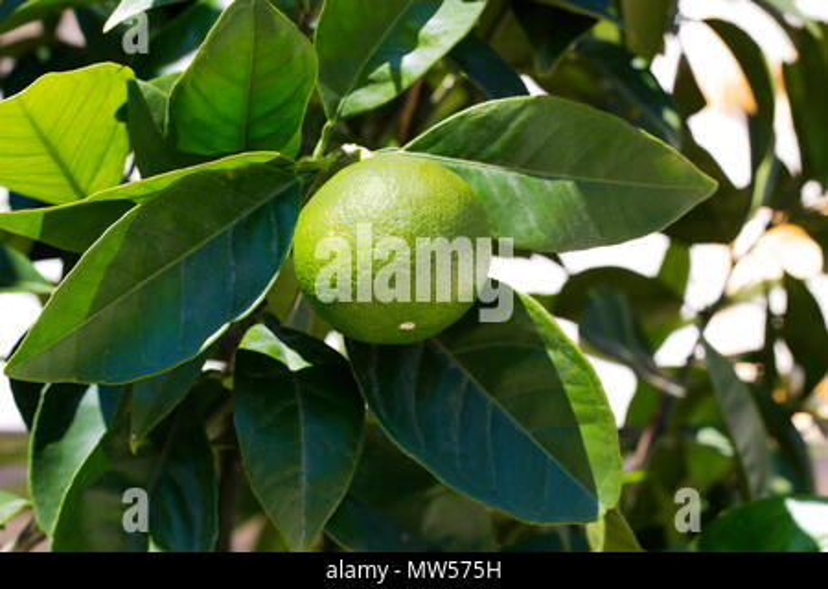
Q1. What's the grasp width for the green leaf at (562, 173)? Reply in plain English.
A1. Best guess: 4.4 cm.

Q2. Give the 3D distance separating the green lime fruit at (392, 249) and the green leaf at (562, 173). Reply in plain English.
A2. Somewhere around 6.8 cm.

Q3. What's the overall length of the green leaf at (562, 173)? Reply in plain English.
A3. Probably 8.8 cm.

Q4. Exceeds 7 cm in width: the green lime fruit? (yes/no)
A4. no

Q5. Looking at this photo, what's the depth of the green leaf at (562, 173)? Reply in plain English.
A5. About 43.9 cm from the camera.

